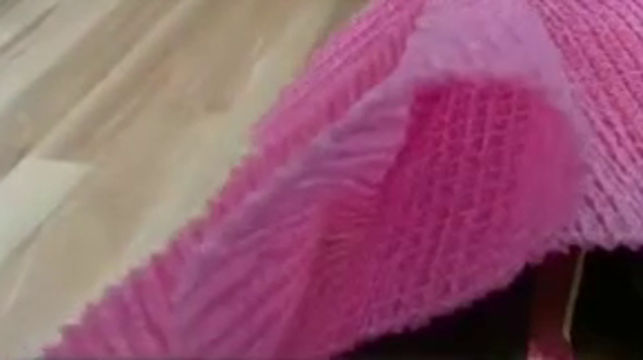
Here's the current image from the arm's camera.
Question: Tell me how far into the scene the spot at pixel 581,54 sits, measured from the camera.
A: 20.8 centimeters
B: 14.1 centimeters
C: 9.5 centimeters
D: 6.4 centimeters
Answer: C

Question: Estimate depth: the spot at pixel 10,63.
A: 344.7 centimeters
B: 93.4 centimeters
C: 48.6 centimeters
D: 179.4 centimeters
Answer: C

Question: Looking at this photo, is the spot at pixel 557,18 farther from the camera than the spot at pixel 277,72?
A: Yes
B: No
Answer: B

